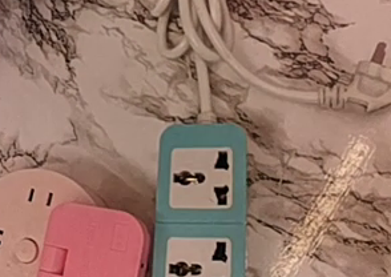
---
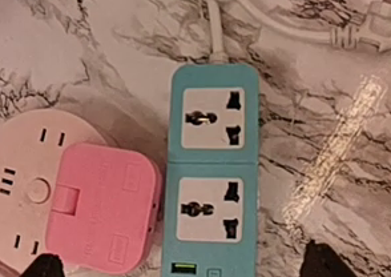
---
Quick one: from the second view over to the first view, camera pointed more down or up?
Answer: up
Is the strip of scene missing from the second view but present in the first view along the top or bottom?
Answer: top
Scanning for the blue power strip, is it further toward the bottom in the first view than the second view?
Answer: yes
